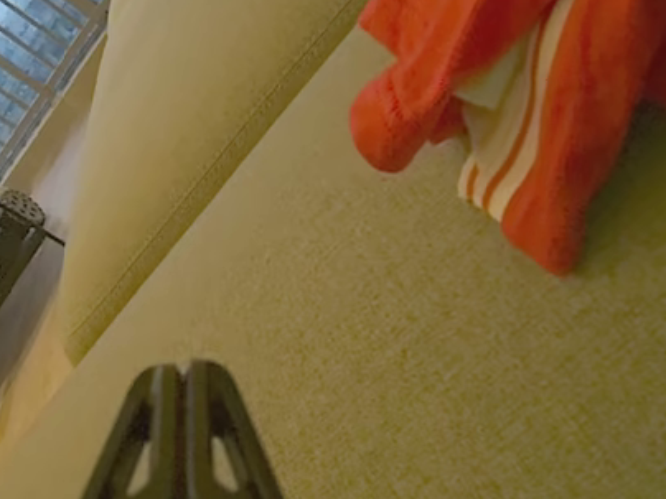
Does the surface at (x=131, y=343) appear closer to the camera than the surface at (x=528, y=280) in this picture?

No

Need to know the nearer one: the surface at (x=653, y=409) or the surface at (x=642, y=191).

The surface at (x=653, y=409)

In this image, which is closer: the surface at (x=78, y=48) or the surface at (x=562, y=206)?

The surface at (x=562, y=206)

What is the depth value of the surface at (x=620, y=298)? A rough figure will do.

8 inches

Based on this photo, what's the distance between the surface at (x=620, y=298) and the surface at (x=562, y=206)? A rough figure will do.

1 inch

